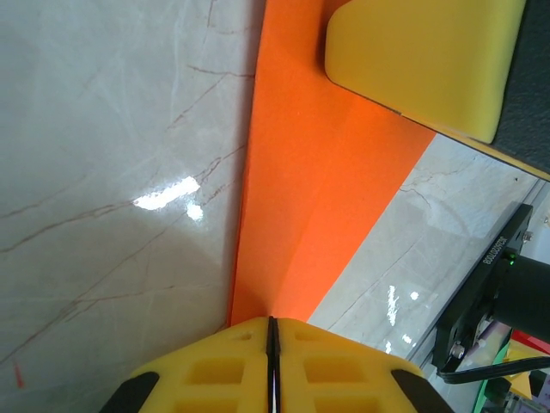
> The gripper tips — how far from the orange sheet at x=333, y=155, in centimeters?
5.3 cm
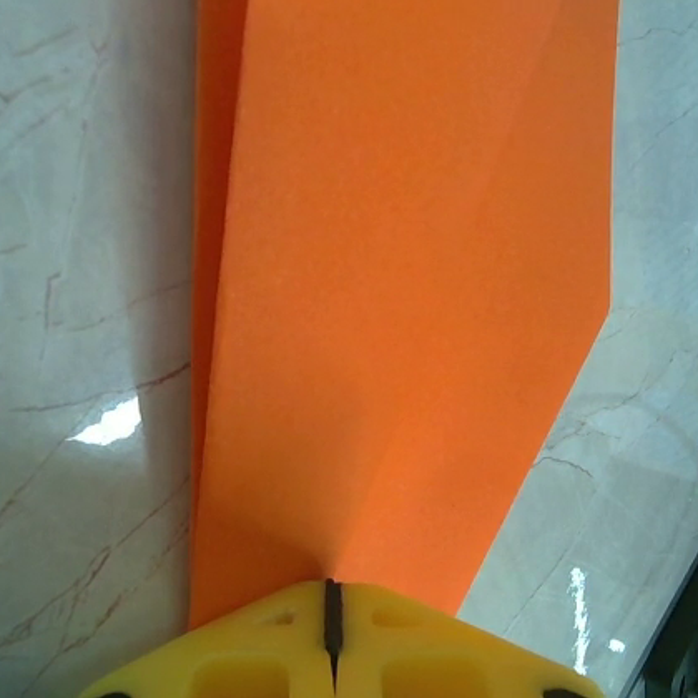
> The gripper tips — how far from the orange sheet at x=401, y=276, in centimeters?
4.9 cm
